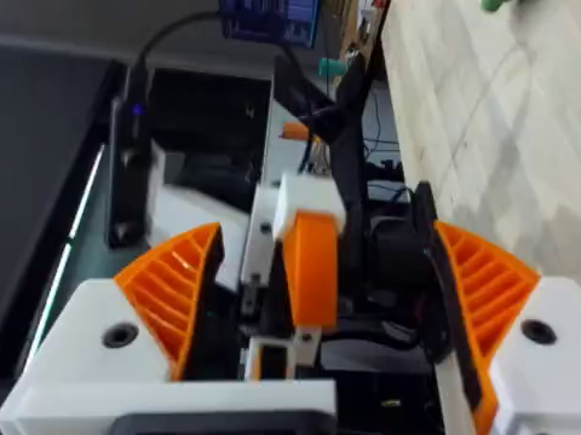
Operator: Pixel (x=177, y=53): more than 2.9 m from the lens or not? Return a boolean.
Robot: true
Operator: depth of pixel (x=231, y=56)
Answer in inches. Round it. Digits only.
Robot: 145
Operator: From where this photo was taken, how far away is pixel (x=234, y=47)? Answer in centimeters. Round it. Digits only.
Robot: 360
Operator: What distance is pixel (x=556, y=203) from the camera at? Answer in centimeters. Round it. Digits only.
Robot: 28
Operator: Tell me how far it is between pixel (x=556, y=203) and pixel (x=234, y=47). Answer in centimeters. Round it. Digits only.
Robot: 365
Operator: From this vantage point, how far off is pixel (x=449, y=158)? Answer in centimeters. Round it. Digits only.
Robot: 46
